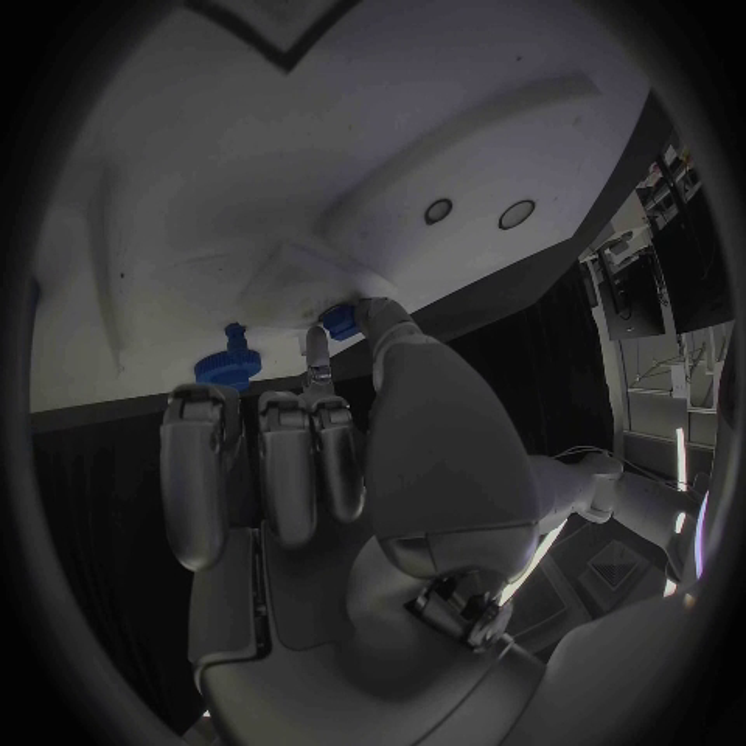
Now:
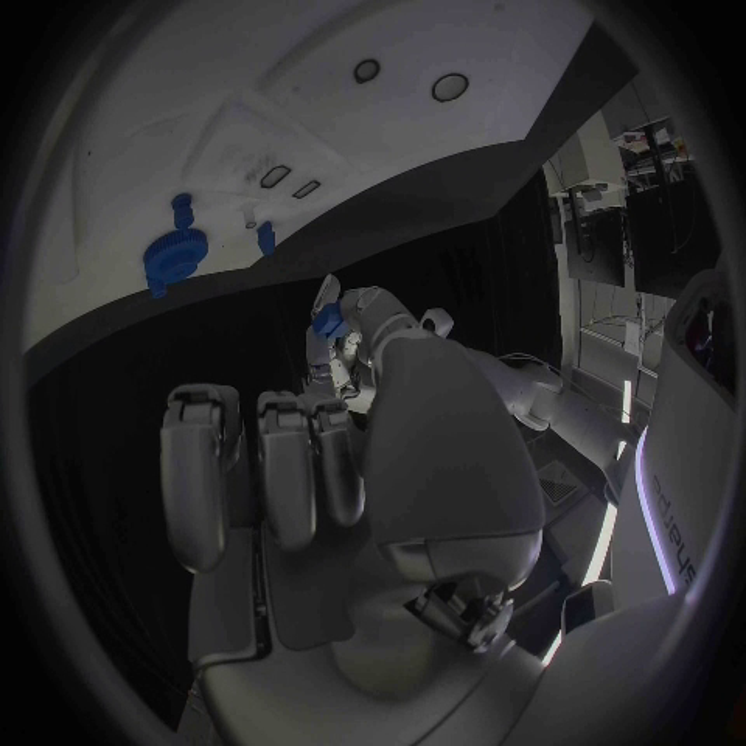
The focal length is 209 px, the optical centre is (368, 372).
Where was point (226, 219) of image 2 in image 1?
[280, 343]
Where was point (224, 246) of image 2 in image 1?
[277, 361]
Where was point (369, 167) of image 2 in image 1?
[426, 293]
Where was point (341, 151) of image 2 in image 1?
[401, 285]
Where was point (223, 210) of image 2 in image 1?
[277, 336]
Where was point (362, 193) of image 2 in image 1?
[415, 312]
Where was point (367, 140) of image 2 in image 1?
[428, 272]
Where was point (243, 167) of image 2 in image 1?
[301, 306]
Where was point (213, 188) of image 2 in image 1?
[269, 324]
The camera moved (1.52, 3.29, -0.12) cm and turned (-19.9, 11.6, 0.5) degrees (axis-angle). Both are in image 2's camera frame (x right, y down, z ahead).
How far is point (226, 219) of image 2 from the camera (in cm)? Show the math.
Match in image 1: (280, 343)
Lens distortion: too large to triangulate
Depth by eye ≈ 14.1 cm
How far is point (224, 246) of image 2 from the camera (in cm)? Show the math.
Match in image 1: (277, 361)
Lens distortion: too large to triangulate
Depth by eye ≈ 18.5 cm
